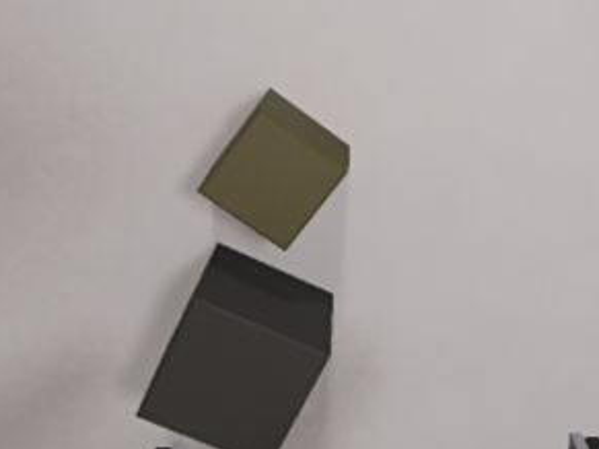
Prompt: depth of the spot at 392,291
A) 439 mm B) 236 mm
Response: B) 236 mm

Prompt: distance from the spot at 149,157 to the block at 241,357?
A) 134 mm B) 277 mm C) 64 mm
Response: C) 64 mm

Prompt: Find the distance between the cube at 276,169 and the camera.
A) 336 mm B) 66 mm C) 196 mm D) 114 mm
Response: C) 196 mm

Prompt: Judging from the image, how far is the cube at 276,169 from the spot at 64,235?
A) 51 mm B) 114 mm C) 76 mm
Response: C) 76 mm

